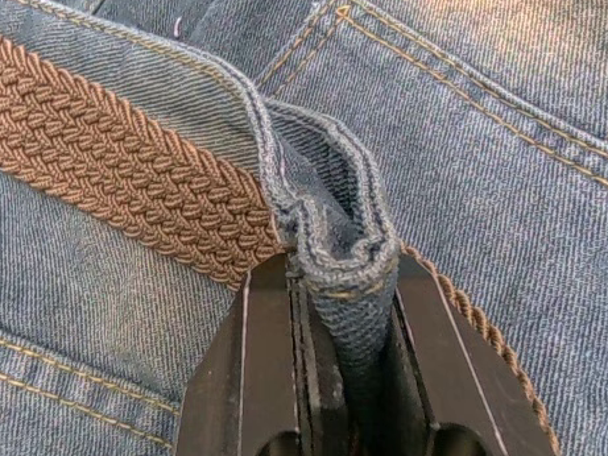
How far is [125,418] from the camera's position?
0.095 meters

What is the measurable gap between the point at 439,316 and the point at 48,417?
76 millimetres

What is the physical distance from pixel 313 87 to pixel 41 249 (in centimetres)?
7.1

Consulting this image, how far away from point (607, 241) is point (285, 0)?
93 mm

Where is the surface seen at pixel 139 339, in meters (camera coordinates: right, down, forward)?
(-0.032, 0.022, 0.101)

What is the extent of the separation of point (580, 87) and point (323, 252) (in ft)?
0.253

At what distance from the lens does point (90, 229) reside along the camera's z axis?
0.109 meters

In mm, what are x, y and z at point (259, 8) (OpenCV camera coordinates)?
(-12, -56, 131)

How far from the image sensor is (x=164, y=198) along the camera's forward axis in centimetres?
10.4

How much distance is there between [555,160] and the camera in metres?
0.105

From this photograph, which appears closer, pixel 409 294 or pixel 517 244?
pixel 409 294

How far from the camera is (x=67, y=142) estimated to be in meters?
0.111

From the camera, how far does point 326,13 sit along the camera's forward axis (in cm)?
12.7

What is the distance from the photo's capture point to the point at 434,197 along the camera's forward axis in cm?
10.7

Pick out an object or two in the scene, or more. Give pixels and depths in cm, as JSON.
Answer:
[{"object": "belt", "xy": [70, 139], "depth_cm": 11.1}]

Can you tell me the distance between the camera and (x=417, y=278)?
2.93 inches

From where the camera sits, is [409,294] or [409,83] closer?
[409,294]
